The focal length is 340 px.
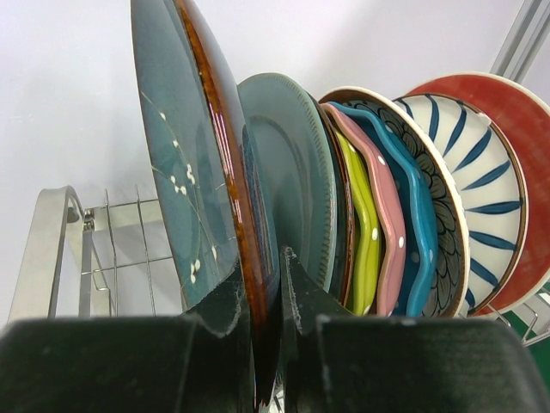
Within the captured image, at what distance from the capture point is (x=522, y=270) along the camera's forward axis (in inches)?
9.29

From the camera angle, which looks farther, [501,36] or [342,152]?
[501,36]

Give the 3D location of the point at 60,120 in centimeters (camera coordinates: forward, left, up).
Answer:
(28.7, 18.4, 7.5)

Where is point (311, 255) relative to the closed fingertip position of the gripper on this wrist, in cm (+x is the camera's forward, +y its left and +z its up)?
(1.1, -2.0, -0.2)

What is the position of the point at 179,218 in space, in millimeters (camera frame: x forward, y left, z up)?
(210, 59, -7)

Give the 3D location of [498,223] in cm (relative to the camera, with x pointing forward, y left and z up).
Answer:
(23.1, -15.7, -1.1)

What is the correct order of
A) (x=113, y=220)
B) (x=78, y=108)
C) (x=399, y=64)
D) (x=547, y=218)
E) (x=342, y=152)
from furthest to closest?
(x=399, y=64)
(x=113, y=220)
(x=78, y=108)
(x=547, y=218)
(x=342, y=152)

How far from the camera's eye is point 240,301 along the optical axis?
0.086m

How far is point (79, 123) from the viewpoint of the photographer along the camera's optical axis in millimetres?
295

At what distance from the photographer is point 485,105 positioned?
10.61 inches

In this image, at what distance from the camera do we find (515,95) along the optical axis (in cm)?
24.6

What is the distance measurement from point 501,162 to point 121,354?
0.267 meters

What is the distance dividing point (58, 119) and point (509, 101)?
1.197 ft

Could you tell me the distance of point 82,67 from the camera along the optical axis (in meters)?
0.272

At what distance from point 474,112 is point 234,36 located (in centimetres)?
21.0

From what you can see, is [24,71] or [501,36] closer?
[24,71]

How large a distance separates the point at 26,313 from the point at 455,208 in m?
0.240

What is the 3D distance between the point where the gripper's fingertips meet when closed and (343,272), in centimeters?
3.8

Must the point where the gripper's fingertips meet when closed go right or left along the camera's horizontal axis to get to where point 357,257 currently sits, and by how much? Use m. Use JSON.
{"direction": "right", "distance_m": 0.047}

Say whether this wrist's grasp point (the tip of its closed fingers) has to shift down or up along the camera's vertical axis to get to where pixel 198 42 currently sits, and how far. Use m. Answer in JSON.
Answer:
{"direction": "up", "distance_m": 0.067}

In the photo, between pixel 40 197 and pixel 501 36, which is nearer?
pixel 40 197

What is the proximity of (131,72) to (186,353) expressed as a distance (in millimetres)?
307

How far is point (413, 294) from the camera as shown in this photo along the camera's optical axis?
8.00 inches

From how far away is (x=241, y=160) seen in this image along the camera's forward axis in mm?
95

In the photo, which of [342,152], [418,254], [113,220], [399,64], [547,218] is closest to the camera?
[342,152]

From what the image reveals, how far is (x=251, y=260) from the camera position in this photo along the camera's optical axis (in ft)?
0.310

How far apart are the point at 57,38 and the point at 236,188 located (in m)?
0.258
